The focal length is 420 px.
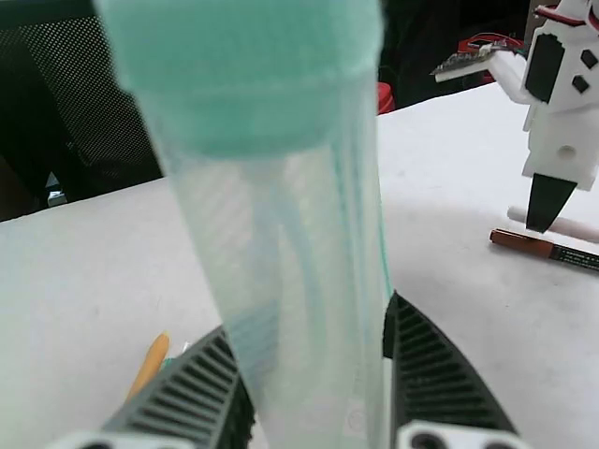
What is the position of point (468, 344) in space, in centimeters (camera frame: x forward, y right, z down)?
(27.9, 11.7, 8.2)

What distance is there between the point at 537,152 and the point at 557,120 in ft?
0.074

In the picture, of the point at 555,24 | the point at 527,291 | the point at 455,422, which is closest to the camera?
the point at 455,422

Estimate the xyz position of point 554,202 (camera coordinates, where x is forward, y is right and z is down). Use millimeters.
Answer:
(276, 171, -11)

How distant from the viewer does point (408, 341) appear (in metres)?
0.130

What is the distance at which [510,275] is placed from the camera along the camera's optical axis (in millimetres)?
324

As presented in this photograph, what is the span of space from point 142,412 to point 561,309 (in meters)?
0.295

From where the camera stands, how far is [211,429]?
0.106 m

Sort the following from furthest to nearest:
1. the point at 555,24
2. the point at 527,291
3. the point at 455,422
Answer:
the point at 527,291, the point at 555,24, the point at 455,422

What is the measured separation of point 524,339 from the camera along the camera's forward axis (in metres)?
0.282

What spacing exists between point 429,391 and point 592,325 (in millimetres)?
242

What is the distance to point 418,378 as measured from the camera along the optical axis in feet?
0.378

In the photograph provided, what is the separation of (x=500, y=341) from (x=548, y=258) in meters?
0.093

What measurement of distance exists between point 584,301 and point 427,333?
23.4 centimetres

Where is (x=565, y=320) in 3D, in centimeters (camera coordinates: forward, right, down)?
(28.9, 18.7, 6.9)

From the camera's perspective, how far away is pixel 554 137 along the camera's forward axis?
254 mm

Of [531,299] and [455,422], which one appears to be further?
[531,299]

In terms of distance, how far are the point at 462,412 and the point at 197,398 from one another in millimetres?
67

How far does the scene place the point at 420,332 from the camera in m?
0.134

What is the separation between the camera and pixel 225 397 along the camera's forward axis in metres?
0.117

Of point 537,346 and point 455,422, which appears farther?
point 537,346

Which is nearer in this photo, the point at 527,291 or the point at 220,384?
the point at 220,384

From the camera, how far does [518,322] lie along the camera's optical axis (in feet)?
0.956
